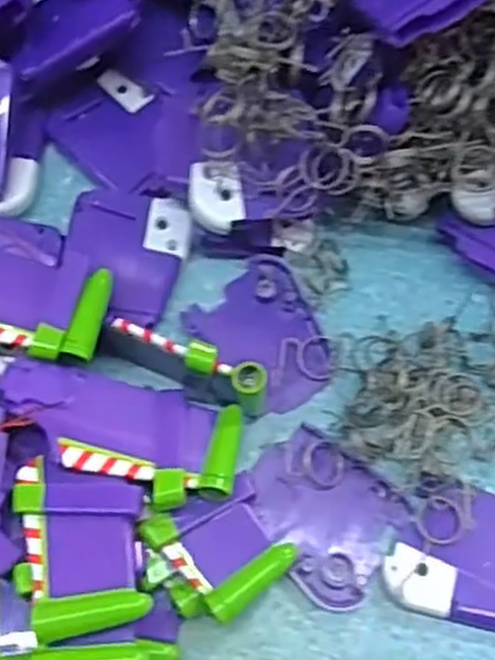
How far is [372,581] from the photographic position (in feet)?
1.01

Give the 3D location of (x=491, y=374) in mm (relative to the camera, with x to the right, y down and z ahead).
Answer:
(102, 18, 332)

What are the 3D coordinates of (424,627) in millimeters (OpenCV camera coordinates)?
(67, 112, 304)

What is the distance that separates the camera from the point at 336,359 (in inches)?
13.27

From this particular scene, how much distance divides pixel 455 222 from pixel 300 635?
180mm

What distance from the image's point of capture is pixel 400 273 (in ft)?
1.16

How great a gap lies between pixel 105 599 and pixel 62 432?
6.0cm

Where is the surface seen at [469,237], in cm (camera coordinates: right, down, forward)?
(9.5, -3.9, 33.9)

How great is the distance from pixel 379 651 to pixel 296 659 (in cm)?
3.1

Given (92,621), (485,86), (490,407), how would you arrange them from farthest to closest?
(490,407), (485,86), (92,621)

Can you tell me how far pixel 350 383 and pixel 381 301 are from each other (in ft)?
0.14

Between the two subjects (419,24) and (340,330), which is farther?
(340,330)

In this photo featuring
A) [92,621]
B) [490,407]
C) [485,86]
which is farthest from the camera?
[490,407]

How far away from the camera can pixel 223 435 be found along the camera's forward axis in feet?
0.98

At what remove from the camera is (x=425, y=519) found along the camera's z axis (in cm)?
31.1

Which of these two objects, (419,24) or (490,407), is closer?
(419,24)

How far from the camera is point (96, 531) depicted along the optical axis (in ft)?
0.91

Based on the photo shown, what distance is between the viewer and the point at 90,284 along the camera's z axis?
0.31 meters

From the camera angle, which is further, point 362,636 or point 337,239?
point 337,239

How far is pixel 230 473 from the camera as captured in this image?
293 mm

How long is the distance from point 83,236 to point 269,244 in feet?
0.26

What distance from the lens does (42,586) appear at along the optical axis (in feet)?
0.89

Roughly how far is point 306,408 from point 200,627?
0.09 meters
